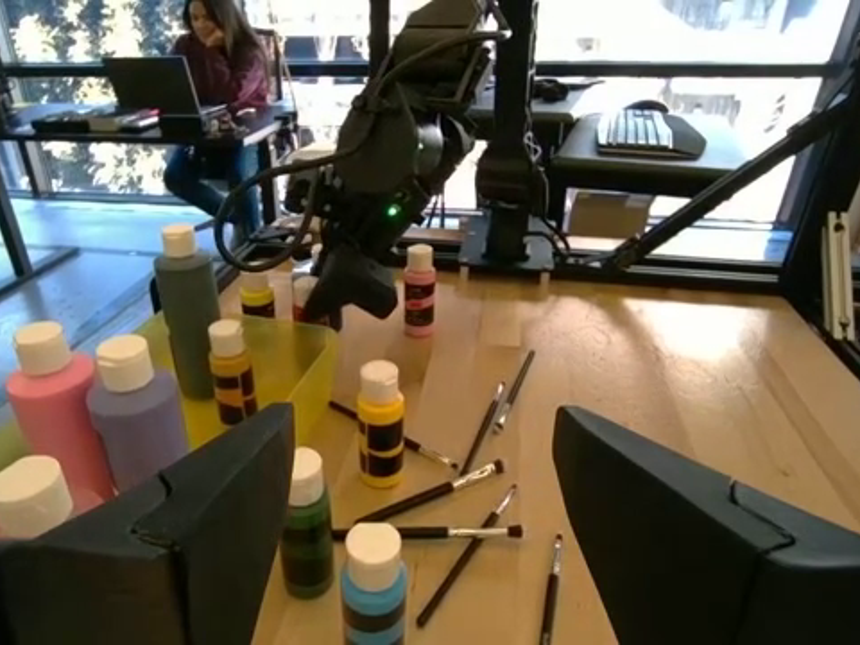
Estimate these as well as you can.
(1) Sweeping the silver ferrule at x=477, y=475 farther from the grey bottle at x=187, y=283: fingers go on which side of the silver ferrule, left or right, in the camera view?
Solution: Left
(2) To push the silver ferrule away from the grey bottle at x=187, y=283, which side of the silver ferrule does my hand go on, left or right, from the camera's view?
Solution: Left
